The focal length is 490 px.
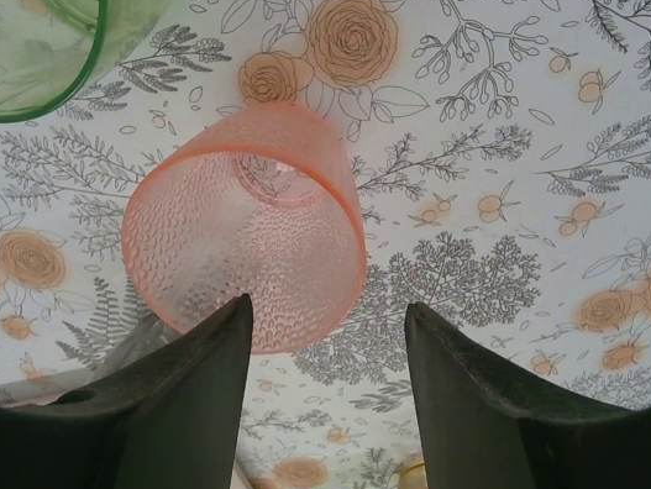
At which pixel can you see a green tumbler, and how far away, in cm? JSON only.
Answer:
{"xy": [22, 27], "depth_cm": 21.3}

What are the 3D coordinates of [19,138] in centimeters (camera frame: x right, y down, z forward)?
(-15.1, -5.2, 24.1)

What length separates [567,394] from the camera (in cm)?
7.6

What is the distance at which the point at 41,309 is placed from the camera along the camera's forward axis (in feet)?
0.972

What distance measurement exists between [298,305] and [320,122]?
0.081m

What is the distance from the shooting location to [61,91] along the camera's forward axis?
5.59 inches

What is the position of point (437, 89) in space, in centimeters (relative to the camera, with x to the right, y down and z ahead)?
(5.0, -6.9, 21.6)

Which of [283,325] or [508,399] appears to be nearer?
[508,399]

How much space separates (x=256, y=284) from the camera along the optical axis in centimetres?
19.8

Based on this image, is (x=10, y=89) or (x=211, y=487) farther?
(x=10, y=89)

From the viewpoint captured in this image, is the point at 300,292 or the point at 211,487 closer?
the point at 211,487

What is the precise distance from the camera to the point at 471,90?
215mm

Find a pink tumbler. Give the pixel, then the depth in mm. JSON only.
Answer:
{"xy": [245, 243], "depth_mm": 220}

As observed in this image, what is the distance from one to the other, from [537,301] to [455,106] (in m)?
0.124

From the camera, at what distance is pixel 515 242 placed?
25.2 cm

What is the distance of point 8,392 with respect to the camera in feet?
1.103

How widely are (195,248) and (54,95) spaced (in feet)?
0.240

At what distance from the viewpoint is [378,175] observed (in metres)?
0.238

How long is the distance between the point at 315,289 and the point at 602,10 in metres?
0.163
